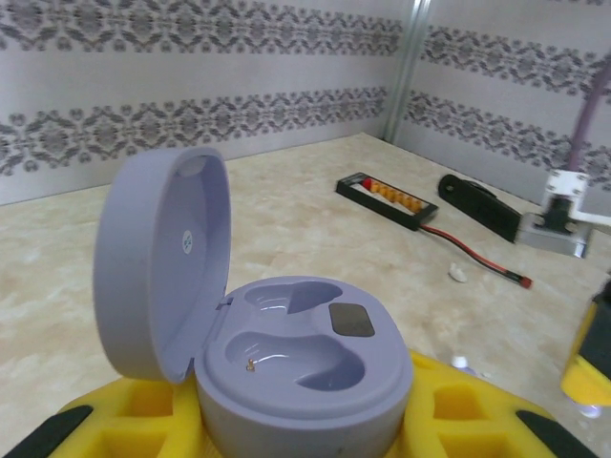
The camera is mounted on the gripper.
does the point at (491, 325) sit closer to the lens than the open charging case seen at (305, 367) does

No.

